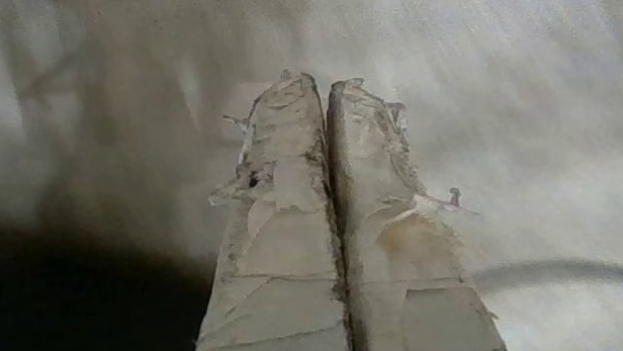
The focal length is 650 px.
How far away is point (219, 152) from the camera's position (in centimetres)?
42.9

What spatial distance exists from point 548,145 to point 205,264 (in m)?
0.270

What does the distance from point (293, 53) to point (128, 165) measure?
0.149 metres

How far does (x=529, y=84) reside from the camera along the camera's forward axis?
38.7 centimetres

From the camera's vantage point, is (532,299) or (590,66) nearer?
(590,66)

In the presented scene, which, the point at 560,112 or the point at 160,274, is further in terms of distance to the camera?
the point at 160,274

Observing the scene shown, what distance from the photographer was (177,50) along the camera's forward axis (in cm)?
37.0

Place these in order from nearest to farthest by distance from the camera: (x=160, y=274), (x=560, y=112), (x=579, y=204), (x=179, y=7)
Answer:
(x=179, y=7) < (x=560, y=112) < (x=579, y=204) < (x=160, y=274)

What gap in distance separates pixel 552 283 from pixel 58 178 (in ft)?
1.270

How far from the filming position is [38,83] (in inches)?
15.31

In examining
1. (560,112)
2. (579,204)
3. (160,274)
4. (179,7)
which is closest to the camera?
(179,7)

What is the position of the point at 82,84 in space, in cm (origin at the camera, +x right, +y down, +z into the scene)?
(-14.1, -5.6, 39.0)

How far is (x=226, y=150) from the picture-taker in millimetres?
429

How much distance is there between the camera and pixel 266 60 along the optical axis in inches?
14.74

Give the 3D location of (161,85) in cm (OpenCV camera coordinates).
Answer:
(-9.1, -5.5, 38.9)

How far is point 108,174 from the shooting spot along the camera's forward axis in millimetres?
448

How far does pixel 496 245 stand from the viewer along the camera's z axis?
1.632 feet

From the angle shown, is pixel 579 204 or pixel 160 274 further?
pixel 160 274

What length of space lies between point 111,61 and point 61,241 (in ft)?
0.626

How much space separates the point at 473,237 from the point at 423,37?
0.185 metres

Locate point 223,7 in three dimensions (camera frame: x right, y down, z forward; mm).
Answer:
(-48, -92, 349)

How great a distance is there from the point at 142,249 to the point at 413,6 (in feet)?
0.945

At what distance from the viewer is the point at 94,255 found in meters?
0.515
